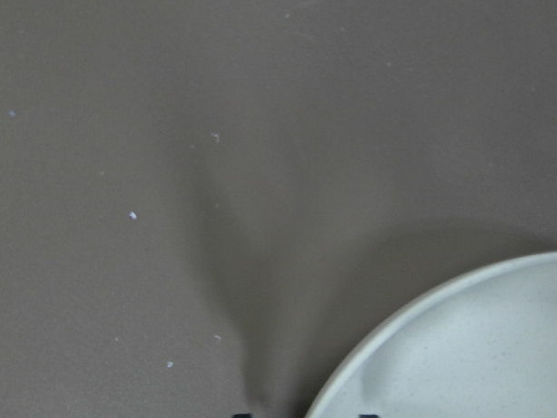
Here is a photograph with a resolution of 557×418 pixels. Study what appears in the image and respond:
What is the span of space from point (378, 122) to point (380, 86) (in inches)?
0.48

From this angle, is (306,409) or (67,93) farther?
(306,409)

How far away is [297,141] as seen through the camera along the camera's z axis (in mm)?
143

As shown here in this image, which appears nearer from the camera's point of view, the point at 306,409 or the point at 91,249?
the point at 91,249

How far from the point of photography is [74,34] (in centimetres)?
12.9

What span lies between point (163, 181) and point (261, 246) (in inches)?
1.59

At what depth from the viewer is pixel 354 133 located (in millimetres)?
146

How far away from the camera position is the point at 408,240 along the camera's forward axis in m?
0.155

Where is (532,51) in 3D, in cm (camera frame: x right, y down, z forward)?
(9.0, -5.6, 14.9)

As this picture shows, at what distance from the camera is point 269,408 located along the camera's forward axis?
0.524 ft

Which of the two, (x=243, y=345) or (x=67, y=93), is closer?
(x=67, y=93)

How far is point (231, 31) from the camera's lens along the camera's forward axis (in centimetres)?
13.4

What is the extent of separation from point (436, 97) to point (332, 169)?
1.74 inches

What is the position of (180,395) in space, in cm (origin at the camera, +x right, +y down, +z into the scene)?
(-3.6, 6.9, 15.4)

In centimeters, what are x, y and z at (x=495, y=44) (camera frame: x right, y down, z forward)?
(7.6, -5.7, 14.7)

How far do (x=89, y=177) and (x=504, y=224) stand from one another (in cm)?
14.9

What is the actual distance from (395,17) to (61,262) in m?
0.138

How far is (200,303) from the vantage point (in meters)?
0.149

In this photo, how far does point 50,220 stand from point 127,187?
27 mm

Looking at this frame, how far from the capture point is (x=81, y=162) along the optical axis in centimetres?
13.5

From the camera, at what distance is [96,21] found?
12.9 cm
